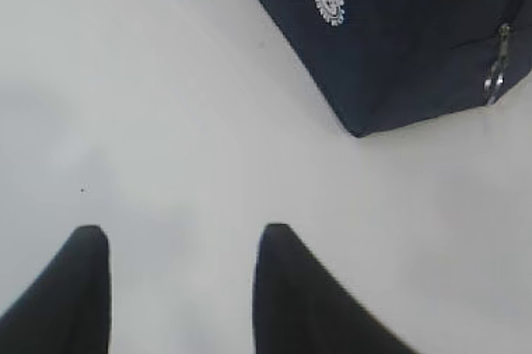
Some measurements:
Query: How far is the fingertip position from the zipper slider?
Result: roughly 29.1 cm
